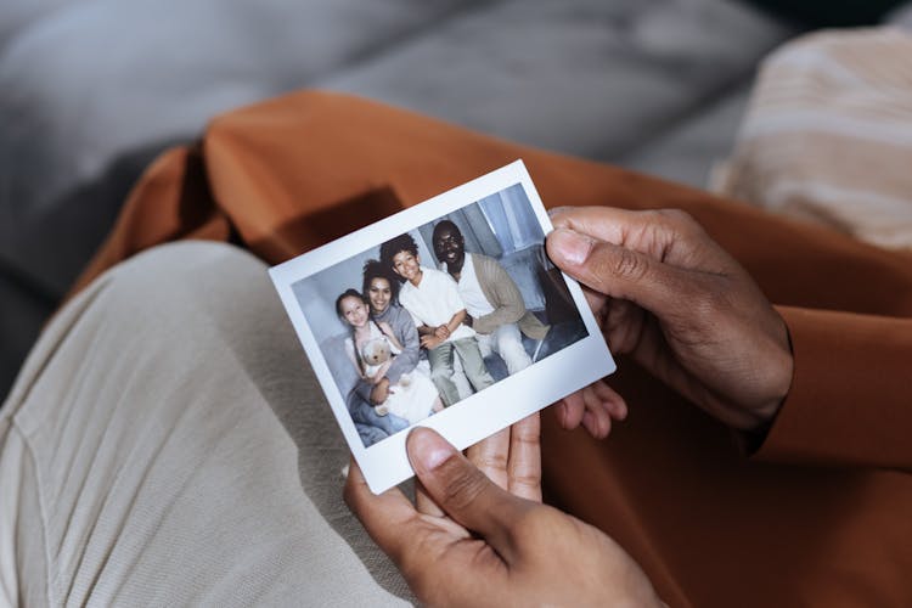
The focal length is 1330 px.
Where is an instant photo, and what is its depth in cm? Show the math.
Location: (443, 321)
Edges: (314, 370), (567, 277)
Span in pixels = √((567 - 314)² + (370 - 277)²) = 270 px
Physical span ≈ 10.0 cm
Distance = focal length · physical span / span in pixels = 1330 · 10.0 / 270 = 49.3 cm
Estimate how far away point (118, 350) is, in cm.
54.6
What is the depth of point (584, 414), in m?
0.523
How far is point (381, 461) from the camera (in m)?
0.476
